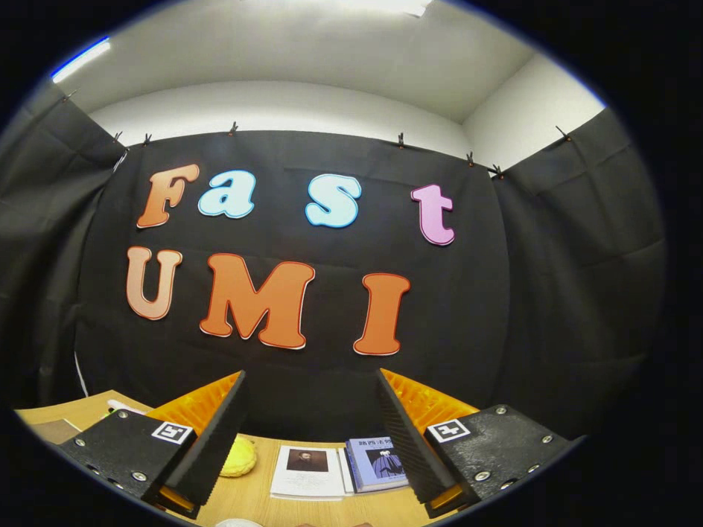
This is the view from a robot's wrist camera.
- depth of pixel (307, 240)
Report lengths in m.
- Looks like 0.854 m.
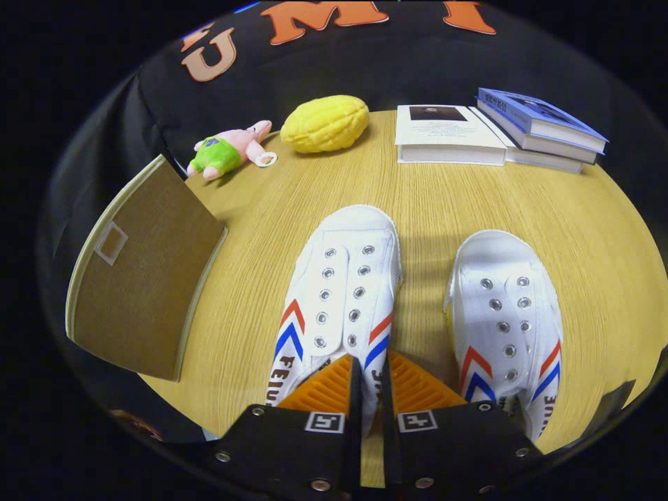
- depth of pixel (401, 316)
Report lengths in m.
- Looks like 0.169 m.
